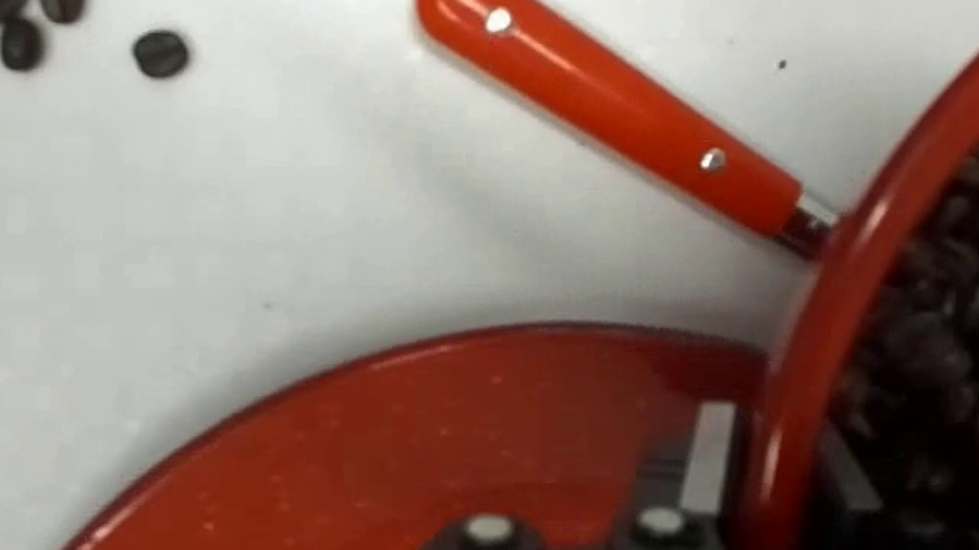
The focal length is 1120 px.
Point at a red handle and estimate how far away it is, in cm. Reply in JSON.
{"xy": [487, 19], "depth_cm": 21.0}
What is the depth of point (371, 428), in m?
0.209
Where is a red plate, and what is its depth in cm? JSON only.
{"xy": [500, 419], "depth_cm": 21.4}
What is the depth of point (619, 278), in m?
0.235
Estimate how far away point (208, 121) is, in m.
0.217
